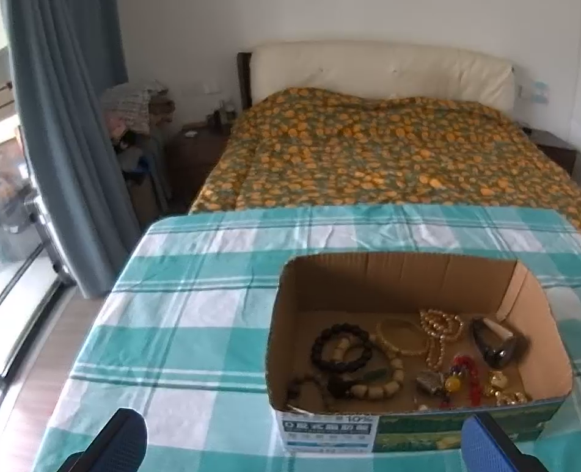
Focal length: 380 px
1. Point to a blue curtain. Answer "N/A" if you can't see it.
column 61, row 85
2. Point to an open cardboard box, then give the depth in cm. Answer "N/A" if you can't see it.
column 537, row 293, 35 cm
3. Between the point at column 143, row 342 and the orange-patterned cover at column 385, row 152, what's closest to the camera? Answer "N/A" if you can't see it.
point at column 143, row 342
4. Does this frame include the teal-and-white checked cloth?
Yep
